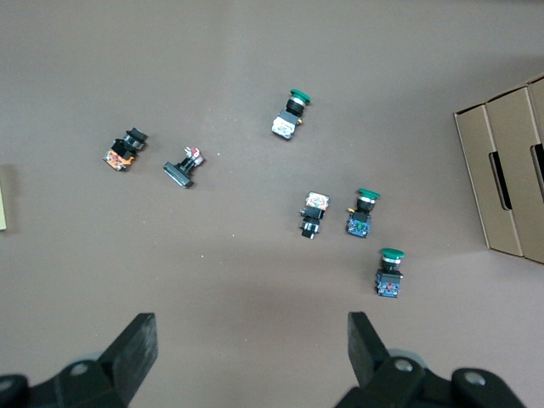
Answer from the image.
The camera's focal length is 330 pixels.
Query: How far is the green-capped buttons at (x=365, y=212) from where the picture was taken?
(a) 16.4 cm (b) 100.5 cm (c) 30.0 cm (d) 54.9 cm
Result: d
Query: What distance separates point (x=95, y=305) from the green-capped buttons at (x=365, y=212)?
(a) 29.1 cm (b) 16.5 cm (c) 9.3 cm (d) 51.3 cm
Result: d
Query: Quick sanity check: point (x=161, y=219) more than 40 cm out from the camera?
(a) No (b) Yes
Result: b
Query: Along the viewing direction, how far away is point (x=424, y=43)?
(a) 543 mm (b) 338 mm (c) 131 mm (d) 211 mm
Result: a
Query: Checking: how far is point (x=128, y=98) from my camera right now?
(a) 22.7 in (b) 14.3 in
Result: a
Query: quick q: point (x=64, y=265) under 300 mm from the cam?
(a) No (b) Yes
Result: a
